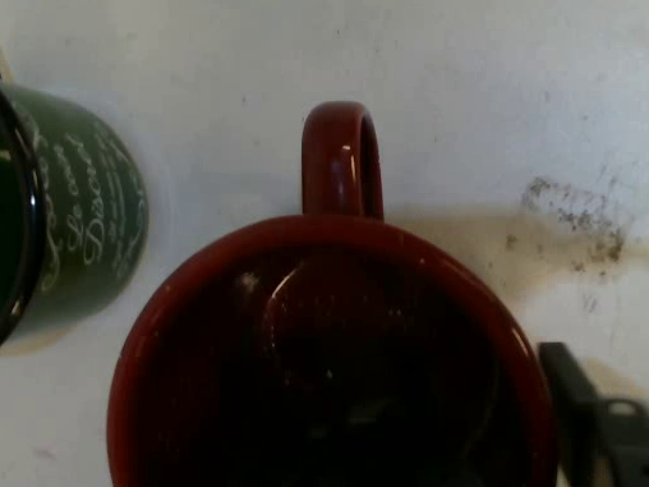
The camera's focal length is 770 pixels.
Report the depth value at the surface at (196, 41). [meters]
0.259
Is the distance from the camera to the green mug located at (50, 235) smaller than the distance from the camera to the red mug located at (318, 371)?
yes
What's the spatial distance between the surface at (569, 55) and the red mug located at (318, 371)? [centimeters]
12.2
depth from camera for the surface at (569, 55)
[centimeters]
23.4
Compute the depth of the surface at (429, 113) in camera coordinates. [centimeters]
24.3
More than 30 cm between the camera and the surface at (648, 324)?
no
